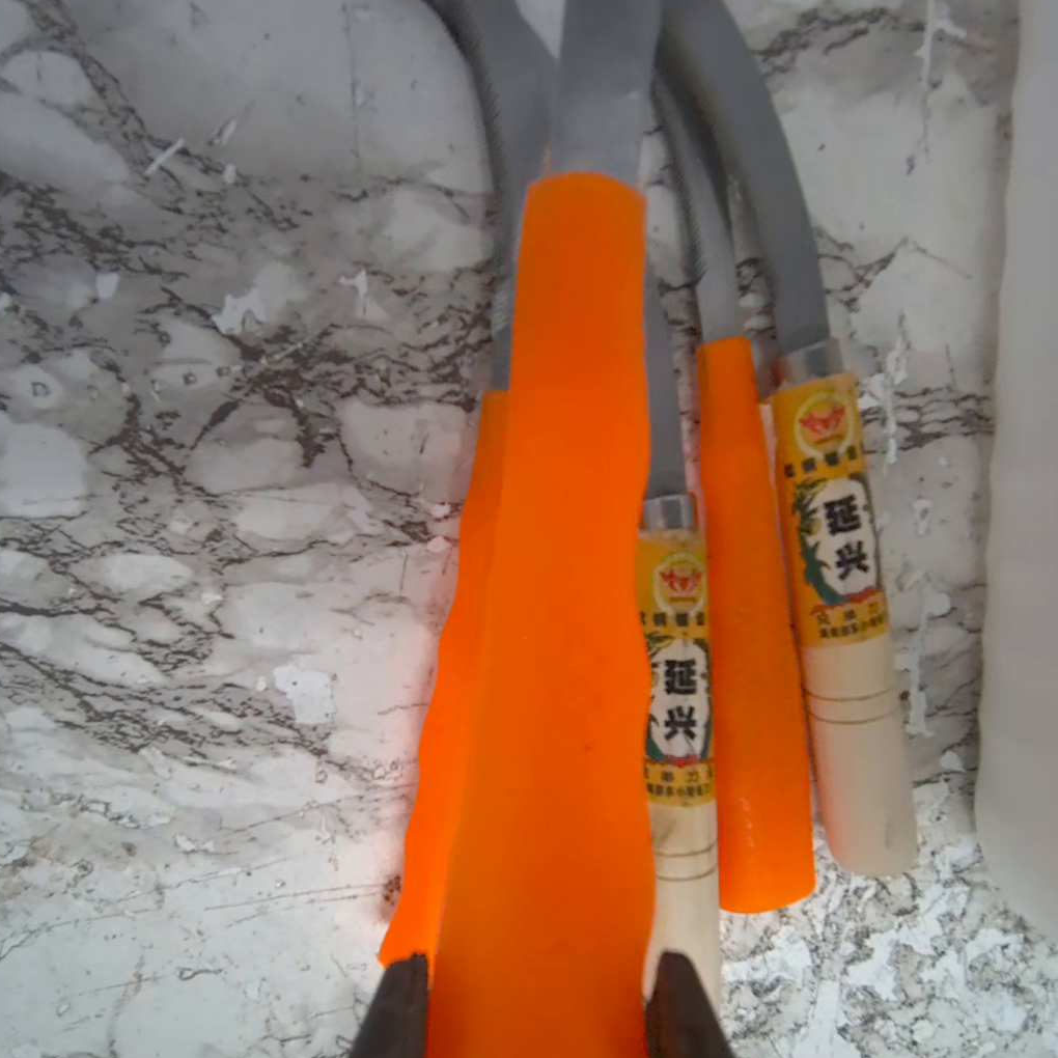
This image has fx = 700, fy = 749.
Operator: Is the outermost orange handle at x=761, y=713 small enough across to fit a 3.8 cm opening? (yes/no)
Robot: Yes
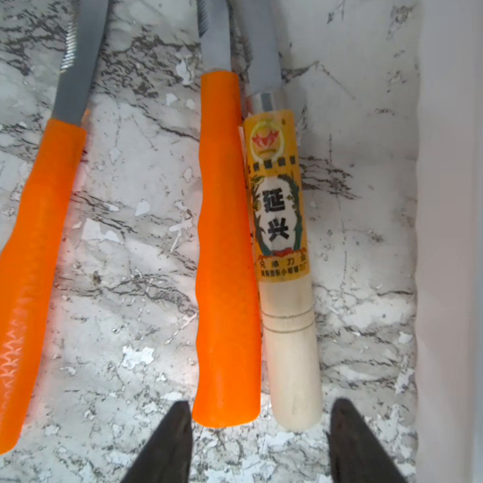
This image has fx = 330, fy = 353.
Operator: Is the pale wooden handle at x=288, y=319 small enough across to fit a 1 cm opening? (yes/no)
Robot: No
